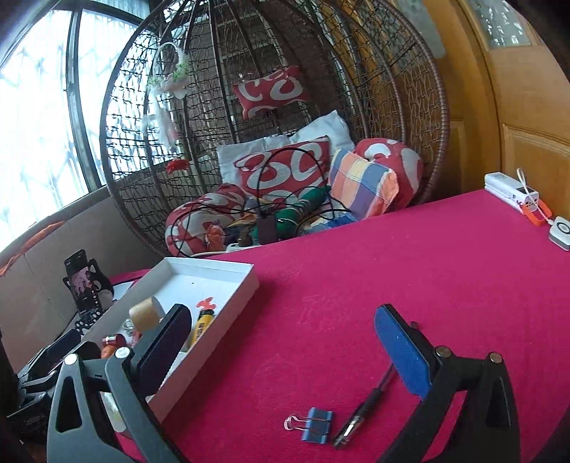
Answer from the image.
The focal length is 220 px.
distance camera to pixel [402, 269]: 27 cm
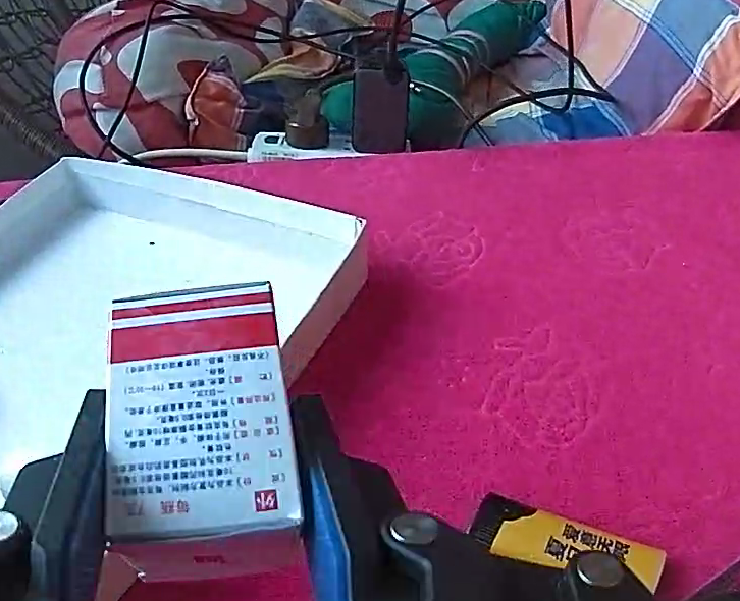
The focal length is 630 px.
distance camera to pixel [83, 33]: 49 cm
